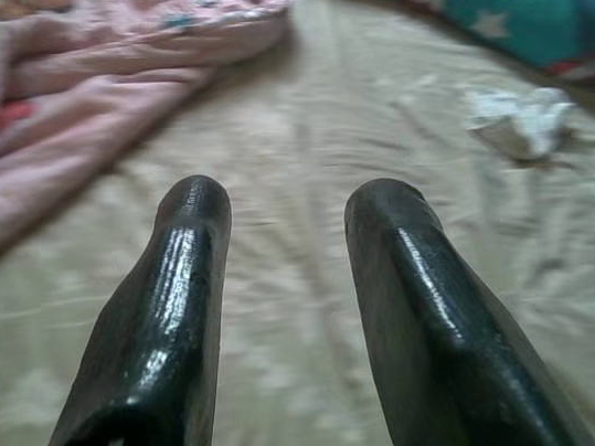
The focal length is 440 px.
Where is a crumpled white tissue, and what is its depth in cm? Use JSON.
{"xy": [520, 121], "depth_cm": 63.4}
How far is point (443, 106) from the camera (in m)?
0.670
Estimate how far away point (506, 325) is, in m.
0.061
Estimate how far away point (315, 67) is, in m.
0.695
